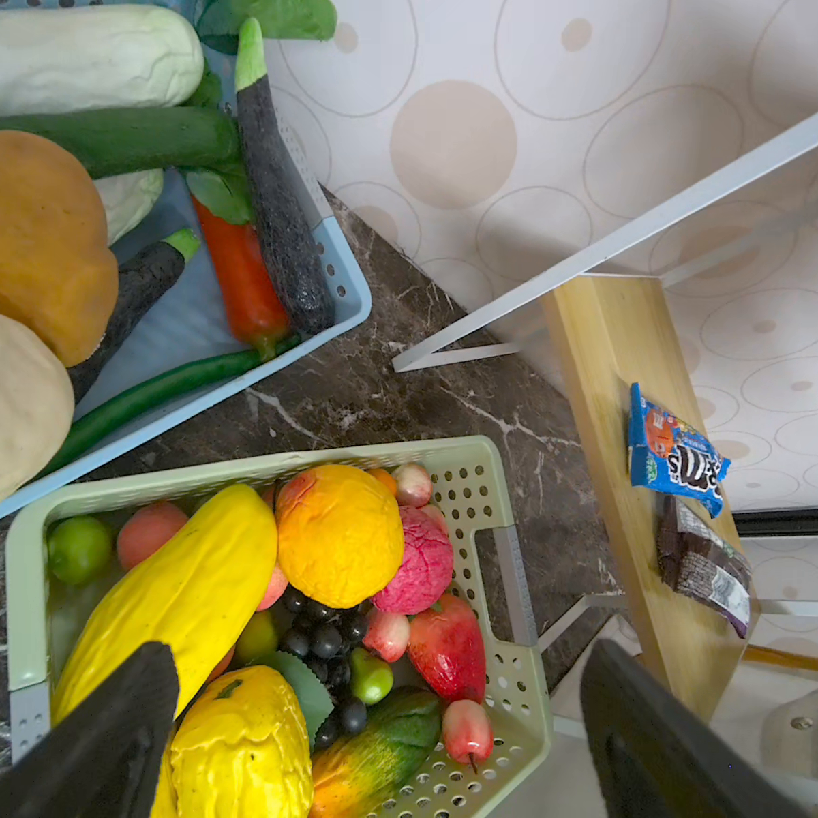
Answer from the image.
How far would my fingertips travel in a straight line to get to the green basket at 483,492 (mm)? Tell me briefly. About 274 mm straight-line.
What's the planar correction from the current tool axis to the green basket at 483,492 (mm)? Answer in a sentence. You'd move 87 mm to the right and 124 mm down.
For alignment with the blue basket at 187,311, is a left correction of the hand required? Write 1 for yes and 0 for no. 1
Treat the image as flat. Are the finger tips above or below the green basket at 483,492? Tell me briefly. In the image, the finger tips are below the green basket at 483,492.
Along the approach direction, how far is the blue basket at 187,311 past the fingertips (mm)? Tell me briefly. 243 mm ahead.
